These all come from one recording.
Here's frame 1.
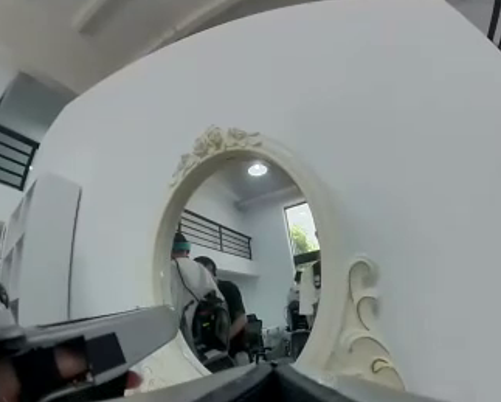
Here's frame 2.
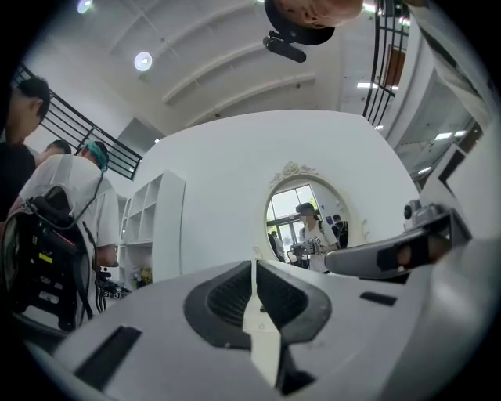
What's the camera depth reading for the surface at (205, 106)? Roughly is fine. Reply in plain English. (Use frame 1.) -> Roughly 81 cm from the viewpoint.
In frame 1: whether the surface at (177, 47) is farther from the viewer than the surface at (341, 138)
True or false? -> True.
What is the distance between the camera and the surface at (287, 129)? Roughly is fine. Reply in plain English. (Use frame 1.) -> Close to 60 cm.
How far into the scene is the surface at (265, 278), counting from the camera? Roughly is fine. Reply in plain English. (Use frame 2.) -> About 9 cm from the camera.
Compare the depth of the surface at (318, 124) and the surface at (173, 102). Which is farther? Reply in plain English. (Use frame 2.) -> The surface at (173, 102) is the farther one.
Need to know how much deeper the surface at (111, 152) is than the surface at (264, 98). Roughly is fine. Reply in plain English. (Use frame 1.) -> 39 cm, approximately.
